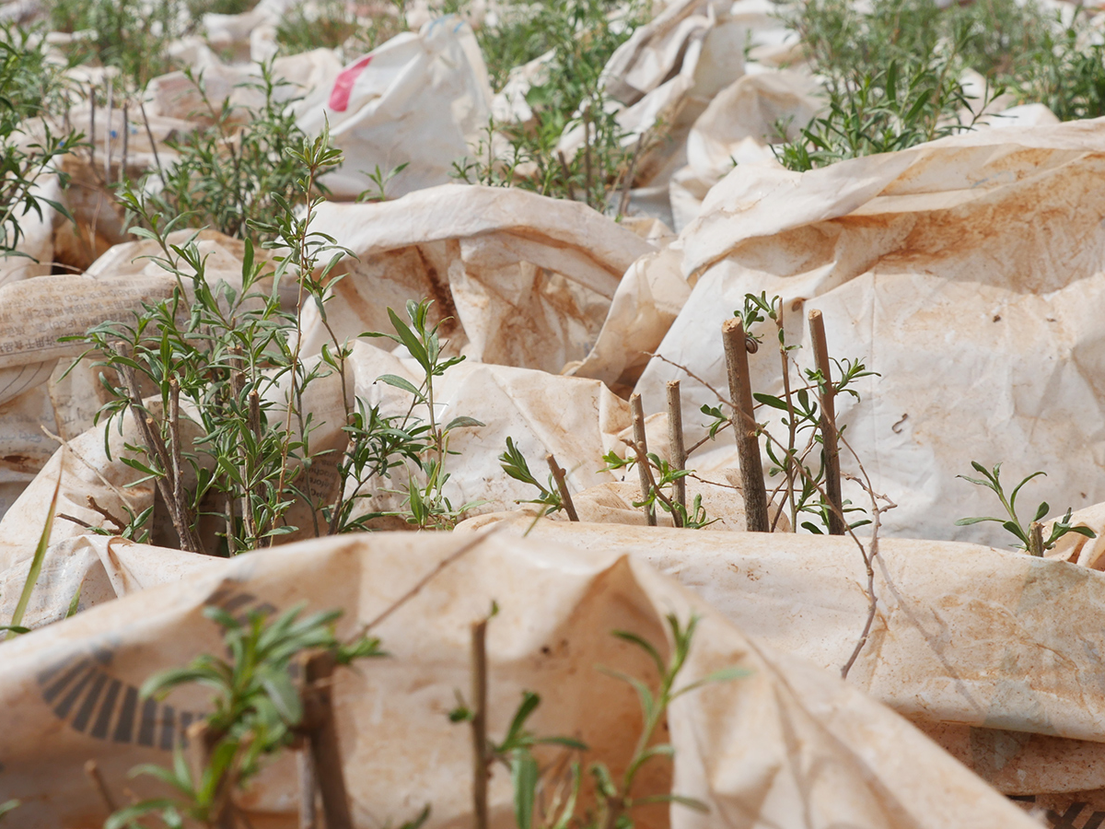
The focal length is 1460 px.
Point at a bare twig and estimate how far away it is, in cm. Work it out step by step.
Location: (867, 554)
Opposite edges: (848, 675), (856, 452)
Size in the image = √((856 - 848)² + (675 - 452)²) = 223 px
Physical size ≈ 12.2 cm
Distance = focal length · physical size / size in the image = 1460 · 12.2 / 223 = 79.9 cm
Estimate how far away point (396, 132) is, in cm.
148.6
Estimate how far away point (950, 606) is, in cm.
79.3
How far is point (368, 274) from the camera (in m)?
1.17
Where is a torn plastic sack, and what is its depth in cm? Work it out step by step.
Location: (329, 403)
Opposite edges: (12, 506), (623, 410)
Size in the image = √((623 - 12)² + (506 - 410)²) = 618 px
Physical size ≈ 43.3 cm
Distance = focal length · physical size / size in the image = 1460 · 43.3 / 618 = 102.3 cm
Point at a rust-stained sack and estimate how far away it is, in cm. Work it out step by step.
Location: (479, 270)
Opposite edges: (312, 230), (617, 278)
Size in the image = √((617 - 312)² + (278 - 230)²) = 309 px
Physical size ≈ 24.5 cm
Distance = focal length · physical size / size in the image = 1460 · 24.5 / 309 = 115.8 cm
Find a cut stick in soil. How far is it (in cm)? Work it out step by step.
Location: (827, 422)
Opposite edges: (815, 309), (838, 532)
Size in the image = √((838 - 815)² + (532 - 309)²) = 224 px
Physical size ≈ 13.1 cm
Distance = focal length · physical size / size in the image = 1460 · 13.1 / 224 = 85.4 cm
